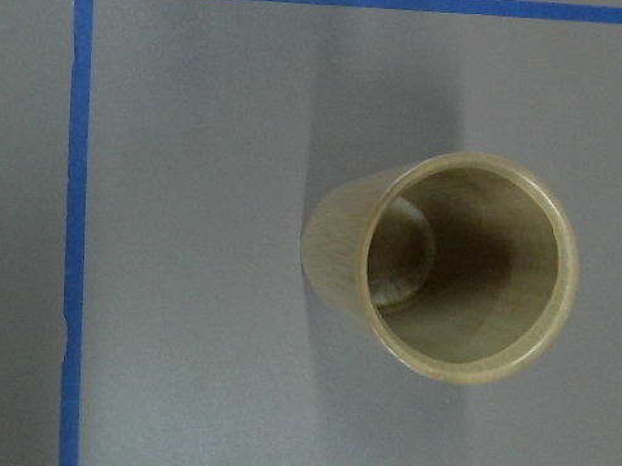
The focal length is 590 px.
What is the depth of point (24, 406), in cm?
31.4
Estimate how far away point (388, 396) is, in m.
0.337
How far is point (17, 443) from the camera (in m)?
0.313
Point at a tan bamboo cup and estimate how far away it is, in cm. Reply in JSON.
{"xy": [448, 252], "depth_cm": 32.2}
